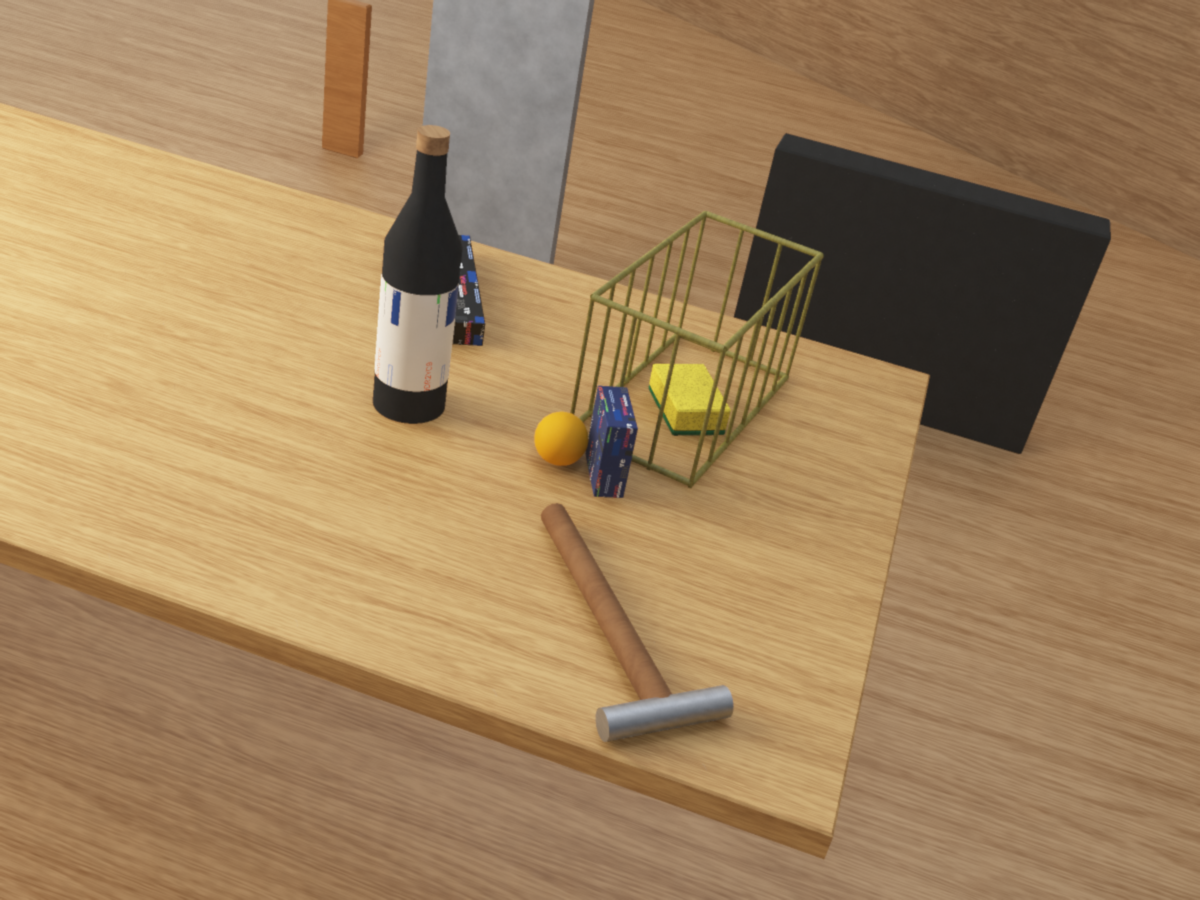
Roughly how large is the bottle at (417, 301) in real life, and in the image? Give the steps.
Physical size ≈ 30.7 cm
Edges: (407, 423), (434, 125)
Size in the image = √((434 - 407)² + (423 - 125)²) = 299 px
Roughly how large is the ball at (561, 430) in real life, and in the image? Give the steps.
Physical size ≈ 5.3 cm
Edges: (561, 412), (561, 465)
Size in the image = 465 - 412 = 53 px
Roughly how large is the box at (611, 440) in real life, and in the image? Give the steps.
Physical size ≈ 11.0 cm
Edges: (601, 496), (621, 387)
Size in the image = √((621 - 601)² + (496 - 387)²) = 111 px
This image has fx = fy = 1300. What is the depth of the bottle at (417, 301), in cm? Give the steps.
Depth = focal length × physical size / size in the image = 1300 × 30.7 / 299 = 133.5 cm
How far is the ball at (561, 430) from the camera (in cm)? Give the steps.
Depth = focal length × physical size / size in the image = 1300 × 5.3 / 53 = 130.0 cm
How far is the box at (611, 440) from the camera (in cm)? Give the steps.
Depth = focal length × physical size / size in the image = 1300 × 11.0 / 111 = 128.8 cm
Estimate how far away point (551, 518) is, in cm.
121.1
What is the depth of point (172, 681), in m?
1.896
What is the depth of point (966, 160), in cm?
429.8
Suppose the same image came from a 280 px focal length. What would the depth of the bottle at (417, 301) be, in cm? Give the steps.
Depth = focal length × physical size / size in the image = 280 × 30.7 / 299 = 28.7 cm
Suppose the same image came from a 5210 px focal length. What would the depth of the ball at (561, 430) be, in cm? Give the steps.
Depth = focal length × physical size / size in the image = 5210 × 5.3 / 53 = 521.0 cm
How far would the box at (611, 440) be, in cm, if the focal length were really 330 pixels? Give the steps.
Depth = focal length × physical size / size in the image = 330 × 11.0 / 111 = 32.7 cm
